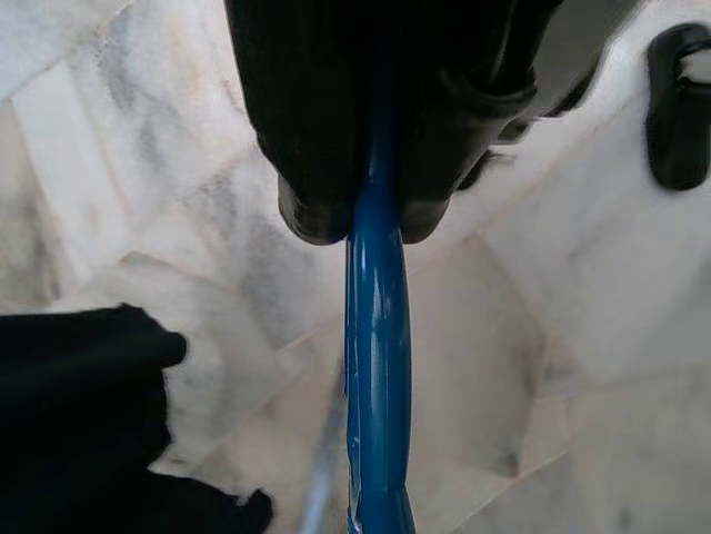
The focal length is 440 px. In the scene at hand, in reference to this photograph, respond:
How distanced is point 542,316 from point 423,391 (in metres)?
0.189

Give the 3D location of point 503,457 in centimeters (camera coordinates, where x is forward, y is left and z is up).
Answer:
(60.9, -20.4, -25.6)

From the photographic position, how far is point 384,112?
0.066 meters

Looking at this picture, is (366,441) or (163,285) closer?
(366,441)

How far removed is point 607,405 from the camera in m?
0.582

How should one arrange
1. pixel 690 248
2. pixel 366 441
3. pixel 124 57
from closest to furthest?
pixel 366 441 → pixel 690 248 → pixel 124 57

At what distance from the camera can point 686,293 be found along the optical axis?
1.829 feet

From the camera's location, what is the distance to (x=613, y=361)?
57.7 cm

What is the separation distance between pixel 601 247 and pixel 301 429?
1.574 feet

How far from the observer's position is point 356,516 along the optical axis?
0.075 metres

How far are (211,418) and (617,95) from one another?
0.711 meters

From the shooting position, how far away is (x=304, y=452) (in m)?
0.647

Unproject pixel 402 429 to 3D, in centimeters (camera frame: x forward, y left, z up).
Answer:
(7.8, -0.8, -2.8)

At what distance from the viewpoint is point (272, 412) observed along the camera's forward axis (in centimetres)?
65.2

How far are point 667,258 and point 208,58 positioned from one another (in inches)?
26.70

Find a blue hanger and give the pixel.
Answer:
(376, 366)

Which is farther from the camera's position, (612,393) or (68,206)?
(68,206)

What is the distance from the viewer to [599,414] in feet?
1.918
